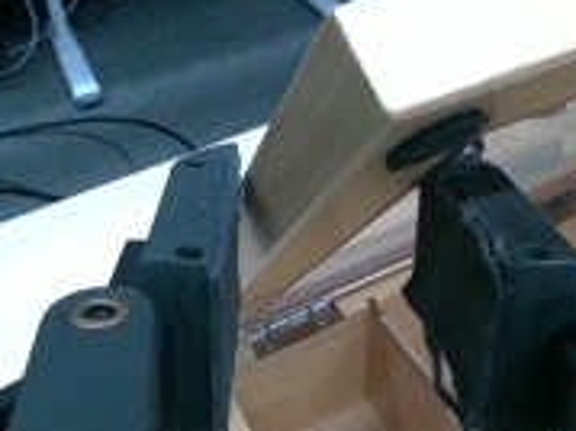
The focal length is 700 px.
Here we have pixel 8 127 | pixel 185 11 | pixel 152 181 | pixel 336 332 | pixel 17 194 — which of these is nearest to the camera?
pixel 336 332

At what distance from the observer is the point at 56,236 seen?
44.4 cm

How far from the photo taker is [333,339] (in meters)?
0.294

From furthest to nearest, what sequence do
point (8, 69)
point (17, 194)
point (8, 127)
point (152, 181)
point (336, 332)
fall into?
point (8, 69), point (8, 127), point (17, 194), point (152, 181), point (336, 332)

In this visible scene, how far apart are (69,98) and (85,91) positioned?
0.081 metres

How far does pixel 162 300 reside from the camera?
0.077m

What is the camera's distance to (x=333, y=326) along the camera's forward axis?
28.9 centimetres

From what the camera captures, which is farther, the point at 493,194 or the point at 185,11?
the point at 185,11

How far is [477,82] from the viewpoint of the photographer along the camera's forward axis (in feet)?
0.237

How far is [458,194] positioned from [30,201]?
1568 millimetres

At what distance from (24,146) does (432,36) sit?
5.791 feet

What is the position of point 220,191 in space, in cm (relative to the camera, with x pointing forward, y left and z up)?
(9.2, 0.9, 0.3)

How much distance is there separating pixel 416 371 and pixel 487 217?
0.202 m

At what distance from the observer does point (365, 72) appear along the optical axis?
0.236ft

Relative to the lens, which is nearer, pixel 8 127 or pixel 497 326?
pixel 497 326

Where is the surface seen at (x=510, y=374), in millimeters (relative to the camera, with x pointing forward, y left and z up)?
(81, -25, -18)

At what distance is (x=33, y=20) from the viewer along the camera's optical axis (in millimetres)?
2076

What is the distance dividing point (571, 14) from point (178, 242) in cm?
5.1

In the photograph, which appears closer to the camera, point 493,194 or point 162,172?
point 493,194

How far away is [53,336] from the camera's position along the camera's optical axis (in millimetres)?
67

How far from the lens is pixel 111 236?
0.441m

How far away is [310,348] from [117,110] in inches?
63.01

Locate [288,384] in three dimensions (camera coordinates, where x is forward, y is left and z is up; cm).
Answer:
(29.9, 0.0, -7.1)
